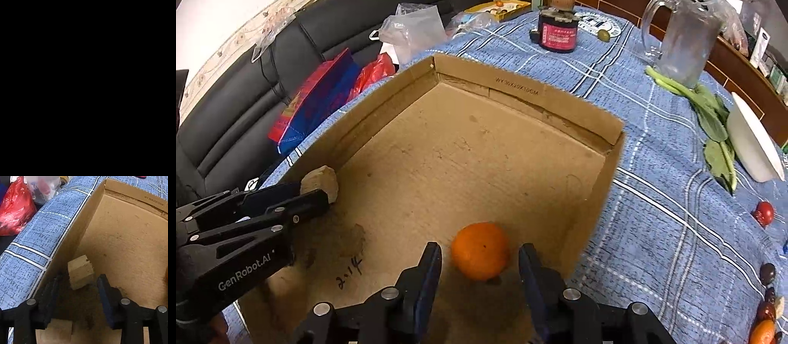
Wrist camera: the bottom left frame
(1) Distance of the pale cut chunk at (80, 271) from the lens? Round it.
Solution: Roughly 12 cm.
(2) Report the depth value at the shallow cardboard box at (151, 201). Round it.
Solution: About 20 cm.
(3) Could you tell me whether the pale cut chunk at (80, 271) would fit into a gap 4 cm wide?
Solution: yes
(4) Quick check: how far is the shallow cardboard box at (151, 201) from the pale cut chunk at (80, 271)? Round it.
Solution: About 19 cm, straight-line.
